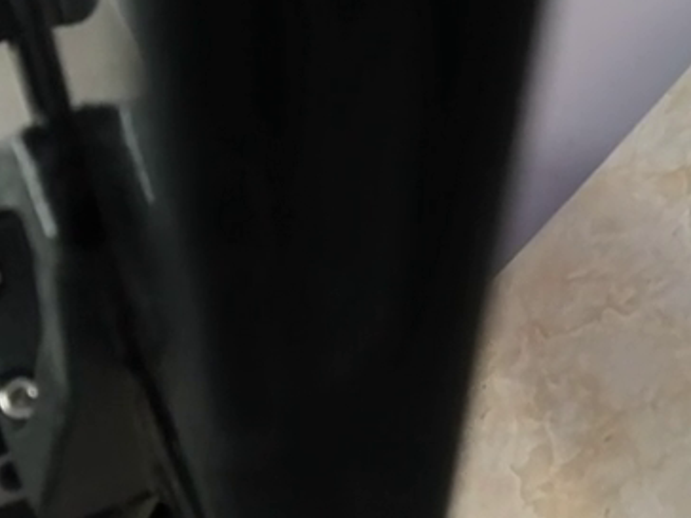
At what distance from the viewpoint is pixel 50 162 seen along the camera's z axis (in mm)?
108

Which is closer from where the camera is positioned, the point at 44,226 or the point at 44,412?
the point at 44,226

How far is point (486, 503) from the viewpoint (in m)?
0.528

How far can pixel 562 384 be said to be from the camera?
0.540m

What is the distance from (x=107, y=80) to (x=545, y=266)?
476 mm

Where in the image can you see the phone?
[312,124]

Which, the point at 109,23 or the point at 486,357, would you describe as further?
the point at 486,357

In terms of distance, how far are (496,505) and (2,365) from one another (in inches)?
16.14

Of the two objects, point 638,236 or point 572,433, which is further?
point 638,236

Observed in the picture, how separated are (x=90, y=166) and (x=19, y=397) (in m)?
0.063

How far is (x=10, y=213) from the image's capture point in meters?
0.149

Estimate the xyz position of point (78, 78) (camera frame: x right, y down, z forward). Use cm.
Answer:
(-5.4, -3.7, 19.1)

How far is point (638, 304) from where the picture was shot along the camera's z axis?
1.730ft

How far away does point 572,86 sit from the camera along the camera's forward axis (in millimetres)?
674

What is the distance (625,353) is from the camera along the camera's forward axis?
51.2 cm

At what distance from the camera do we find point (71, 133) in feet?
0.347

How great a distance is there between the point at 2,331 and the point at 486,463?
43.6cm

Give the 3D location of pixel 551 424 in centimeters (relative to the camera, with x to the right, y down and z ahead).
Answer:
(11.3, 9.1, 52.7)
